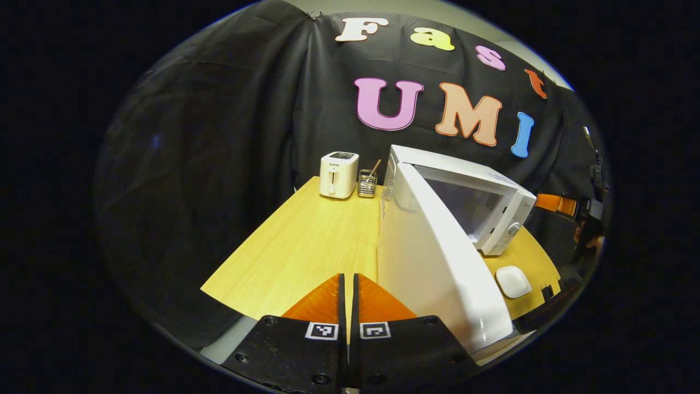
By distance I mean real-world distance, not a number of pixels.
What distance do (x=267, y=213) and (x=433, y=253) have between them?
2.681 feet

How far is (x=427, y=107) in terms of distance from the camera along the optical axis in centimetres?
61.3

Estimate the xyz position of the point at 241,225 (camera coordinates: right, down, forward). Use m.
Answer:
(-0.414, 0.114, 0.578)

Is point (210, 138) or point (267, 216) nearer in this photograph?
point (210, 138)

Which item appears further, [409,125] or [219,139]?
[409,125]

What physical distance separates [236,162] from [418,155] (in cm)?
58.2

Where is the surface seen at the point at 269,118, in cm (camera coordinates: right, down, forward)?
(-34.7, -40.1, 62.6)

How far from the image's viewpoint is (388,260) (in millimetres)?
274

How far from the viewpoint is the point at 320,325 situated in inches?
2.52

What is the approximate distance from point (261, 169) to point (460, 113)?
934 mm

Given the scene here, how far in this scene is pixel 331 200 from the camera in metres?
0.64

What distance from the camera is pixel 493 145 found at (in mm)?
585

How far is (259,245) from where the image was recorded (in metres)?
0.37

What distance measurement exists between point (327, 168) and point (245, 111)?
15.66 inches

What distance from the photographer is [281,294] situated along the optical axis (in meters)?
0.26

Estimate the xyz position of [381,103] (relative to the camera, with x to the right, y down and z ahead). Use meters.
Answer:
(0.148, -0.501, 0.682)

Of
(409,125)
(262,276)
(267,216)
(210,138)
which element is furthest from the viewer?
(267,216)

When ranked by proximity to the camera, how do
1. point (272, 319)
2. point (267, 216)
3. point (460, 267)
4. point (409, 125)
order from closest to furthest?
point (272, 319)
point (460, 267)
point (409, 125)
point (267, 216)

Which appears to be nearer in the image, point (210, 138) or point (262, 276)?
point (262, 276)

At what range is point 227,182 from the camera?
1.574ft

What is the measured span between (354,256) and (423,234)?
0.27 meters

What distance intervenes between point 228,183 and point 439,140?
34.20 inches

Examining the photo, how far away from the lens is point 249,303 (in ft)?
0.72
